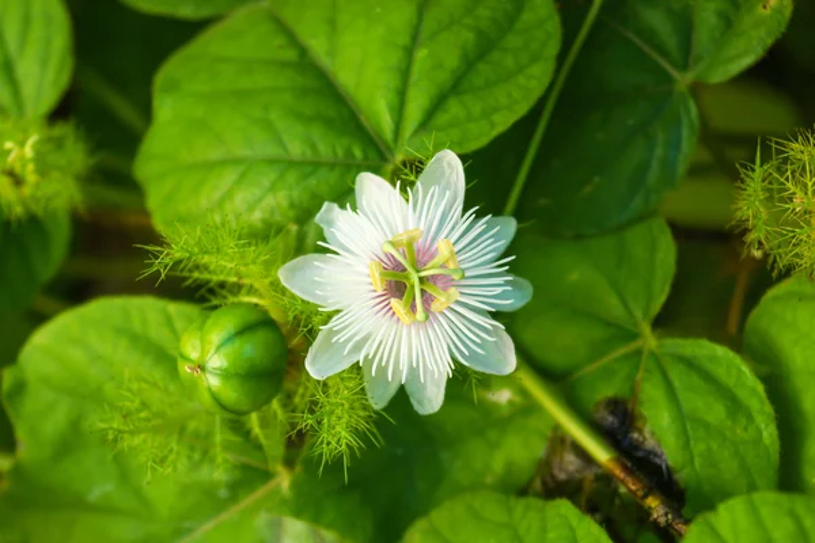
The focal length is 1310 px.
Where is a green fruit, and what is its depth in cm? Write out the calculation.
Pixel: (234, 360)
Edge pixels: (203, 403), (266, 314)
Apparent size = sqrt((266 - 203)**2 + (403 - 314)**2) = 109 px
True size ~ 1.8 cm
Distance = focal length * true size / apparent size = 1310 * 1.8 / 109 = 21.6 cm
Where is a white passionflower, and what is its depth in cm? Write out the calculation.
Pixel: (410, 287)
Edge pixels: (383, 406), (438, 154)
Apparent size = sqrt((438 - 383)**2 + (406 - 154)**2) = 258 px
True size ~ 4.2 cm
Distance = focal length * true size / apparent size = 1310 * 4.2 / 258 = 21.3 cm
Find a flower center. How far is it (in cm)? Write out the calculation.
Pixel: (417, 277)
Edge pixels: (389, 240), (443, 310)
Apparent size = sqrt((443 - 389)**2 + (310 - 240)**2) = 88 px
True size ~ 1.4 cm
Distance = focal length * true size / apparent size = 1310 * 1.4 / 88 = 20.8 cm
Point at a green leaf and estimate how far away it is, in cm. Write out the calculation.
Pixel: (643, 364)
Edge pixels: (531, 236), (765, 486)
Apparent size = sqrt((765 - 531)**2 + (486 - 236)**2) = 342 px
True size ~ 6.4 cm
Distance = focal length * true size / apparent size = 1310 * 6.4 / 342 = 24.5 cm
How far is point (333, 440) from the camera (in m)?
0.221
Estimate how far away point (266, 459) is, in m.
0.250
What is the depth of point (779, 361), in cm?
24.0
